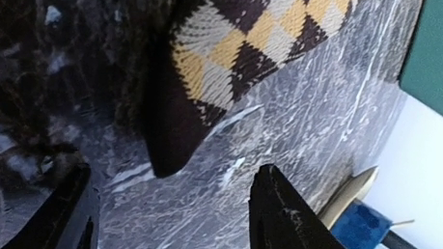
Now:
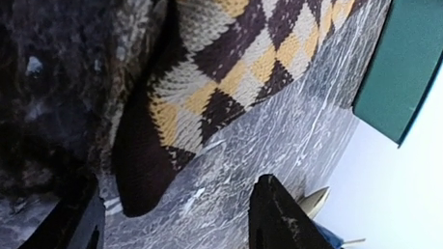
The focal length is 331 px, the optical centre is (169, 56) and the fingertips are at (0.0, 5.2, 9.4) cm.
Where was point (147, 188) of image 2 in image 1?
[176, 144]
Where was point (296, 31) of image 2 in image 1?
out of view
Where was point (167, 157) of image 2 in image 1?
[195, 112]
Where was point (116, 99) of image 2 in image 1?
[140, 53]
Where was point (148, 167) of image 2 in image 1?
[175, 121]
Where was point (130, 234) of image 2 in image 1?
[167, 204]
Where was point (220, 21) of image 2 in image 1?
out of view
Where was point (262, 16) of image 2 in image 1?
out of view
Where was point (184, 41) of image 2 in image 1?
out of view
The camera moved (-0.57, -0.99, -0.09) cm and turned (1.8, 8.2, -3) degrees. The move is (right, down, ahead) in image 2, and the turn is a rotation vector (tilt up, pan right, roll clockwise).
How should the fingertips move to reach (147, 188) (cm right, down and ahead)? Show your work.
In image 1: (176, 144)
Lens distortion: too large to triangulate
Depth ≈ 8.8 cm
Right of the camera ≈ -0.6 cm
Down from the camera ≈ 3.7 cm
From the fingertips = (right, down, depth) − fingertips = (-0.6, 3.7, 8.8) − (0.0, 5.2, 9.4) = (-0.6, -1.5, -0.6) cm
Would the fingertips close on that exact spot? maybe
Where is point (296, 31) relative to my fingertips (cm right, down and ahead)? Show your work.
In image 1: out of view, so can't triangulate
Depth ≈ 12.0 cm
Right of the camera ≈ 4.9 cm
Down from the camera ≈ -1.0 cm
From the fingertips = (right, down, depth) − fingertips = (4.9, -1.0, 12.0) − (0.0, 5.2, 9.4) = (4.9, -6.2, 2.6) cm
Would the fingertips close on that exact spot? no
